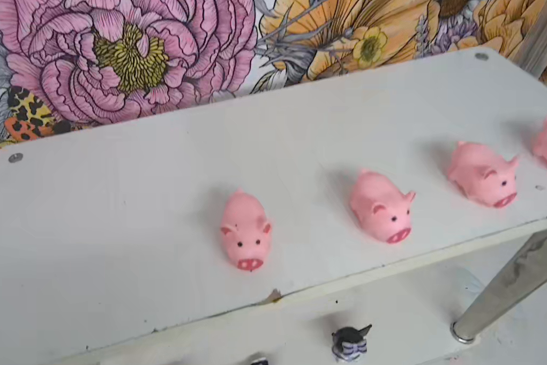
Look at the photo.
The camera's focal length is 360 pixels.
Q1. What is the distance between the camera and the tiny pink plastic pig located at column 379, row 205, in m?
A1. Roughly 0.226 metres from the viewpoint.

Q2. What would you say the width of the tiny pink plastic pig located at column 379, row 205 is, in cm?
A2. About 4.0 centimetres.

